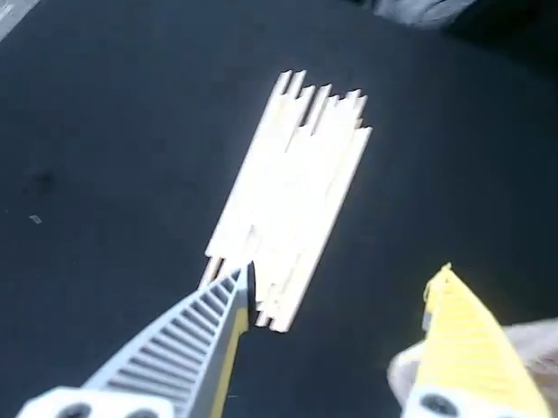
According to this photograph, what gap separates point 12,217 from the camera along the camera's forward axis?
1.119 ft

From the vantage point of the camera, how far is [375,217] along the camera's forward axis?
342 millimetres

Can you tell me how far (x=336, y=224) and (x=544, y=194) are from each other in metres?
0.178

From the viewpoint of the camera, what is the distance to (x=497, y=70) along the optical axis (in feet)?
1.250

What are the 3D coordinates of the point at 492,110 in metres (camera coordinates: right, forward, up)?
(0.191, 0.370, 0.089)

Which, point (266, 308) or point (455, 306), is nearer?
point (455, 306)

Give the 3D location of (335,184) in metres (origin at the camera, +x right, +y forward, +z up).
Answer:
(0.048, 0.347, 0.021)

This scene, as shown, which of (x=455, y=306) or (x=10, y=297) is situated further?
(x=10, y=297)

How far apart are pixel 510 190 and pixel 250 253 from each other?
0.739 ft

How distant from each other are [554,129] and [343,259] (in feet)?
0.737

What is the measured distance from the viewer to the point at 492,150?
359mm

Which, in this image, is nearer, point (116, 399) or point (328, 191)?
point (116, 399)

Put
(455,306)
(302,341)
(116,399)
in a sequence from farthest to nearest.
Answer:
(302,341)
(455,306)
(116,399)

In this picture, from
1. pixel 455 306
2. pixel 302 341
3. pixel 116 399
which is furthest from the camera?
pixel 302 341

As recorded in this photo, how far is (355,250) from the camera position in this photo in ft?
1.095

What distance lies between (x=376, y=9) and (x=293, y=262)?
0.853 feet

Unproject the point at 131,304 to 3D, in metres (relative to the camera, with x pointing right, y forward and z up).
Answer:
(-0.115, 0.321, -0.075)

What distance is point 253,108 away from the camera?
367mm

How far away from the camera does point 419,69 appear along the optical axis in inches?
15.00

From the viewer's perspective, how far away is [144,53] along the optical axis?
38.2 cm

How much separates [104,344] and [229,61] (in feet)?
0.871

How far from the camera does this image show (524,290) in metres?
0.326

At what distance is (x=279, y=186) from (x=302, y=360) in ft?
0.454
